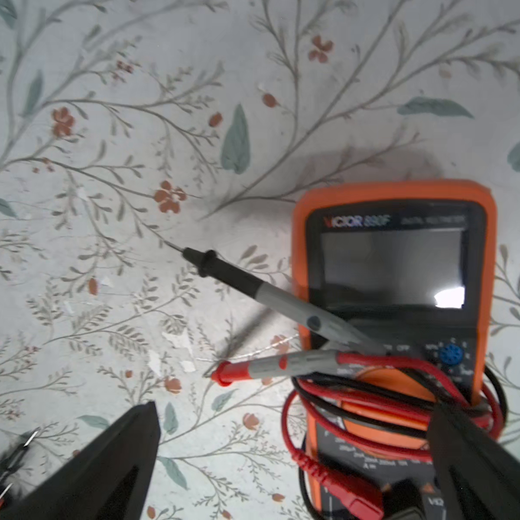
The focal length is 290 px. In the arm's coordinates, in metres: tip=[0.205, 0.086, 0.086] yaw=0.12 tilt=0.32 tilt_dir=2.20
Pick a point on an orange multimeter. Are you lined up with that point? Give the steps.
Orange multimeter: at (394, 246)
Going straight down, the gripper lands at: (309, 369)
Offset right in the picture ≈ 0.033 m
Offset up in the picture ≈ 0.048 m
Picture right, in the arm's axes = (cos(yaw), sin(yaw)) = (cos(0.12), sin(0.12)) = (0.993, 0.120)
Picture up, in the arm's axes = (-sin(yaw), cos(yaw)) = (-0.120, 0.993)
Move = offset right · picture right + offset up · picture up = 0.033 · (0.993, 0.120) + 0.048 · (-0.120, 0.993) = (0.027, 0.052) m
New position = tip + move = (0.205, 0.086) + (0.027, 0.052) = (0.232, 0.138) m
Length of the move = √(0.027² + 0.052²) = 0.059 m
Lined up (within 0.02 m)? 0.059 ≥ 0.02, so no
